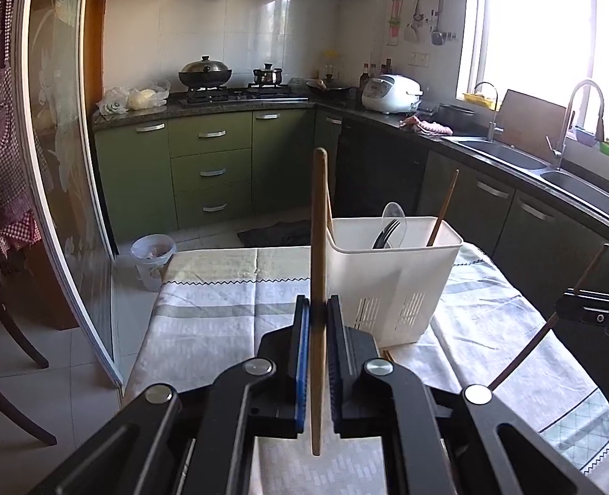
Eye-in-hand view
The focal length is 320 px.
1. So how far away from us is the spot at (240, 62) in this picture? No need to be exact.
Roughly 190 cm
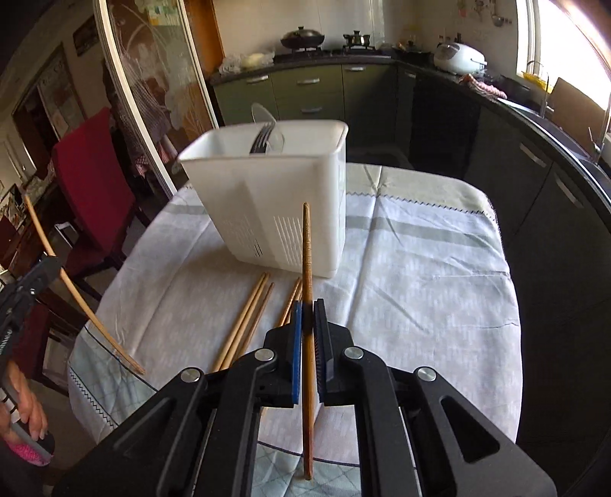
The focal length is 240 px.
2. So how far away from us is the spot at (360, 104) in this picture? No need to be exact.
Roughly 141 cm
